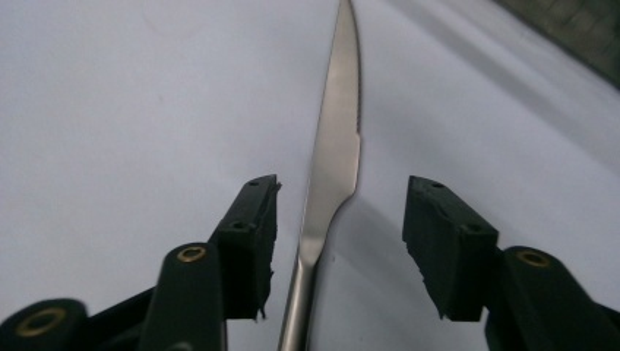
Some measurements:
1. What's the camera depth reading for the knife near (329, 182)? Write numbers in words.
fourteen centimetres
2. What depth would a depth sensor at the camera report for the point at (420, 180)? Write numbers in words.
ten centimetres
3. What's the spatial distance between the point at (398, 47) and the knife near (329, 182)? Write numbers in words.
seven centimetres
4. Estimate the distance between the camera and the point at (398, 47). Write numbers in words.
fifteen centimetres
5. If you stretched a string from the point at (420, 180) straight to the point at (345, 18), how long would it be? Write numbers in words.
nine centimetres
